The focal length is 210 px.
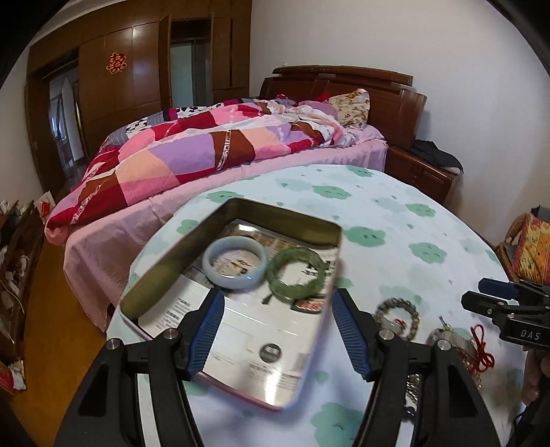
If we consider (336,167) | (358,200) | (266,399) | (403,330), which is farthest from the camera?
(336,167)

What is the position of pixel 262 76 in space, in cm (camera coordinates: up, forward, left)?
(239.6, 247.9, 21.4)

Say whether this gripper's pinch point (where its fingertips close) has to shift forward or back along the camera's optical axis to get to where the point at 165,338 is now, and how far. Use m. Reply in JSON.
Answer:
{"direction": "back", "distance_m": 0.061}

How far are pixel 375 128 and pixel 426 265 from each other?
1.54 m

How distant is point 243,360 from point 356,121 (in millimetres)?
1602

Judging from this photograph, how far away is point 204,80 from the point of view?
2.47 metres

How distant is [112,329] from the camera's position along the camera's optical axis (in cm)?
15.9

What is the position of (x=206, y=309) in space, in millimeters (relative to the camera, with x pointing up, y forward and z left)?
(-35, 93, 34)

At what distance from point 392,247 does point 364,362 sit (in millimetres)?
241

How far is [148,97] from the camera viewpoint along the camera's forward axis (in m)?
2.02

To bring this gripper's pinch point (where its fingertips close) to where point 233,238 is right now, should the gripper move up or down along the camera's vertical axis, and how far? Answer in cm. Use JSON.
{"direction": "up", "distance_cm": 3.3}

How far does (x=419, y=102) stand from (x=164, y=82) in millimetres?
2897

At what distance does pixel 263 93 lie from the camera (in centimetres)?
228.8

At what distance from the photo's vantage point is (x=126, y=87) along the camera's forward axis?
172.1cm

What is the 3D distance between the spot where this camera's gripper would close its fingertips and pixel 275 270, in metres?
0.10

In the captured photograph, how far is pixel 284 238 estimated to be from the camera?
0.27m

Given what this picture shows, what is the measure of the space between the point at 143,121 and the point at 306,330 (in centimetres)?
198.6

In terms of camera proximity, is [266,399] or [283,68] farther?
[283,68]

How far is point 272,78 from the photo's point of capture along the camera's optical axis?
2.15 m

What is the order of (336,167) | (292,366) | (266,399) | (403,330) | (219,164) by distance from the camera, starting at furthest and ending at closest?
1. (219,164)
2. (336,167)
3. (403,330)
4. (292,366)
5. (266,399)

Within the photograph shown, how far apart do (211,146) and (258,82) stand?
2763 mm

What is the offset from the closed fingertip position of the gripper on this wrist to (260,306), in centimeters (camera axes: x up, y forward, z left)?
(-3.2, 6.5, 1.6)

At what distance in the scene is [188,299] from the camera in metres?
0.19

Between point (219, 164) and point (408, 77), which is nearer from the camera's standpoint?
point (219, 164)

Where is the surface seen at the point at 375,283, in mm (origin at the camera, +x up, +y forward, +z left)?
(-54, 222, -114)

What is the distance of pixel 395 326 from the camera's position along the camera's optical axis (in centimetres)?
17.5

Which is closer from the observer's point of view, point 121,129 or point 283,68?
point 121,129
